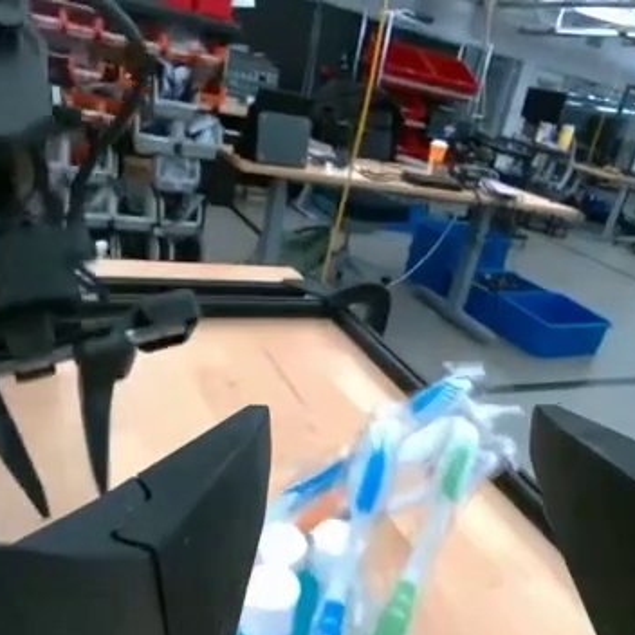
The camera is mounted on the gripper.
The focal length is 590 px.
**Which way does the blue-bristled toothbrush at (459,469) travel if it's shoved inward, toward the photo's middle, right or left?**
Left

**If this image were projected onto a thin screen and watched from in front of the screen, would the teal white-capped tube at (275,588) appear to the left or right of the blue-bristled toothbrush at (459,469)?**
Left

